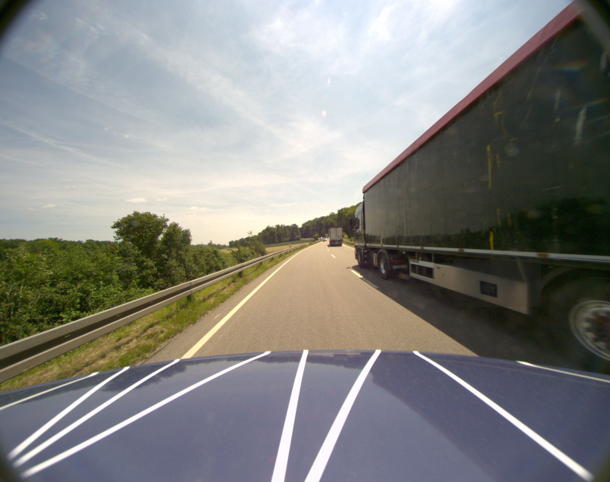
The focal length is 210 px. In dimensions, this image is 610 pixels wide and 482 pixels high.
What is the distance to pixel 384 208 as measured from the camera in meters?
7.52

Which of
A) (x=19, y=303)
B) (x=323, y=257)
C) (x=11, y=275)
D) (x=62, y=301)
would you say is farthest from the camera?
(x=323, y=257)

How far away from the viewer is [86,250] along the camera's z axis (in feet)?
28.4

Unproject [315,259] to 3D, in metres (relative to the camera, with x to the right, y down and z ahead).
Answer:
(0.83, 1.41, 18.80)

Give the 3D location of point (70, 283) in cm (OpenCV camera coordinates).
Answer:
(-815, 138, 741)

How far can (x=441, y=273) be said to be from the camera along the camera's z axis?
16.7ft

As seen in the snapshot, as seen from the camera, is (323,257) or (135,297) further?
(323,257)

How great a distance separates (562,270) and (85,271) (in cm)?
1239

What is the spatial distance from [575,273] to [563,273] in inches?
3.8

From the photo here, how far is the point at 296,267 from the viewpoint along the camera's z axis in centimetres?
1344

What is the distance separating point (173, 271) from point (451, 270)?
12476 mm

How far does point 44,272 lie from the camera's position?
293 inches

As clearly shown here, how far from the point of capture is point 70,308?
669 centimetres

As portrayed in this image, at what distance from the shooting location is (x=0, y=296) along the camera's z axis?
507 cm

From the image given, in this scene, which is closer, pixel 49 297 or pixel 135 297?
pixel 49 297

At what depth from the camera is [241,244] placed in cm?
2441

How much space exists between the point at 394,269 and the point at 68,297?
1061 cm

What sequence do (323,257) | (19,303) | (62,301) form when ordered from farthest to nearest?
(323,257) > (62,301) > (19,303)

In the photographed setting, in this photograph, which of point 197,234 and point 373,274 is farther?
point 197,234

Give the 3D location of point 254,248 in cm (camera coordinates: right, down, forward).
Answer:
(-628, 65, 2600)

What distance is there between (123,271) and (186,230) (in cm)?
516

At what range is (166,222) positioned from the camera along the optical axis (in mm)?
11684

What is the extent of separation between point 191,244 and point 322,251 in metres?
17.3
